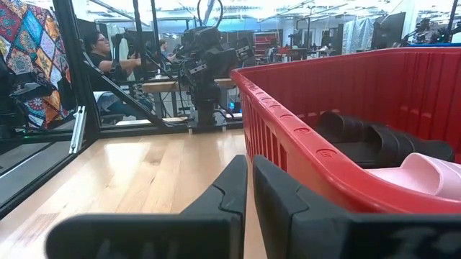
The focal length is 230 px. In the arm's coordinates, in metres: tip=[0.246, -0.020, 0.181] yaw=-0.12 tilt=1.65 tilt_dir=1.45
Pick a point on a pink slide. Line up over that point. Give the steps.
Pink slide: at (426, 175)
Going straight down, the gripper lands: below the image
Error right in the image ≈ 0.264 m
Error up in the image ≈ 0.201 m
Image right, in the arm's axes = (cos(yaw), sin(yaw)) = (cos(-0.12), sin(-0.12)) = (0.993, -0.120)
Image up, in the arm's axes = (-sin(yaw), cos(yaw)) = (0.120, 0.993)
Move = error right · image right + error up · image up = 0.264 · (0.993, -0.120) + 0.201 · (0.120, 0.993) = (0.286, 0.168) m
Goal = tip + move = (0.246, -0.020) + (0.286, 0.168) = (0.532, 0.148) m
Length of the move = √(0.286² + 0.168²) = 0.332 m
Already lined up (within 0.02 m)? 0.332 ≥ 0.02, so no
